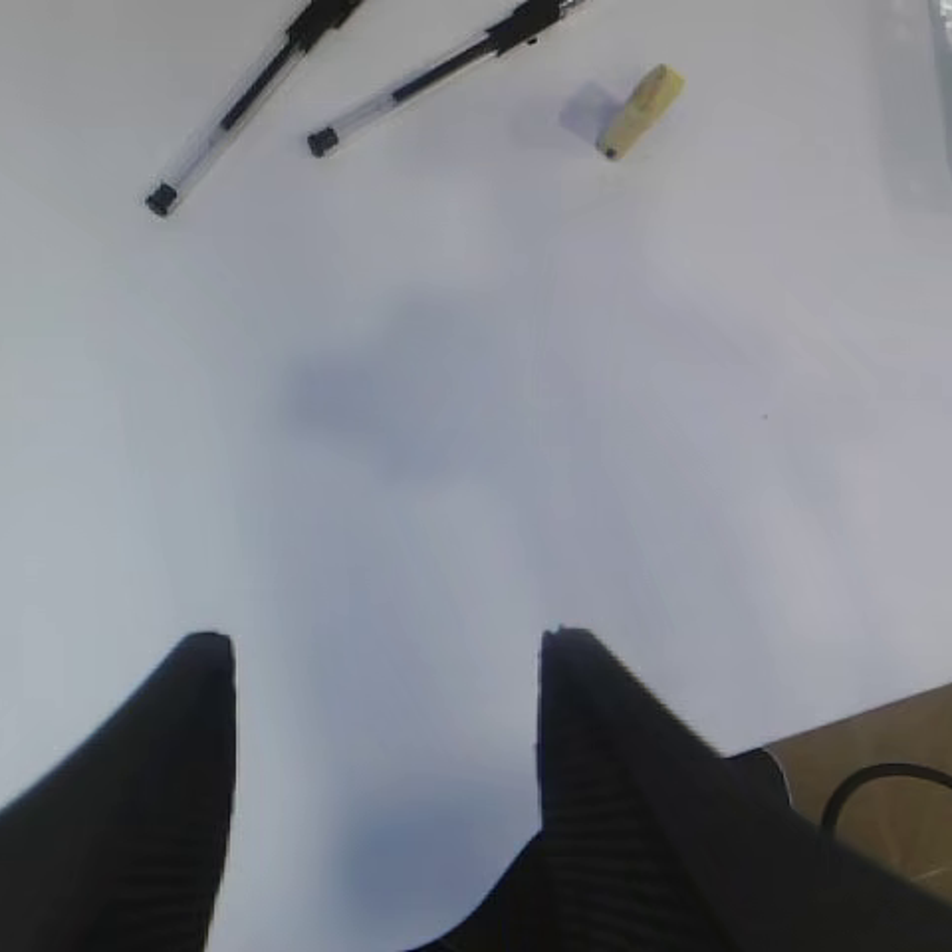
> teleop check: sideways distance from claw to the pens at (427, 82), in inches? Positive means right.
+0.6
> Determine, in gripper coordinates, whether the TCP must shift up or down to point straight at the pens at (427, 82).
up
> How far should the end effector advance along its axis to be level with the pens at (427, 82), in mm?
292
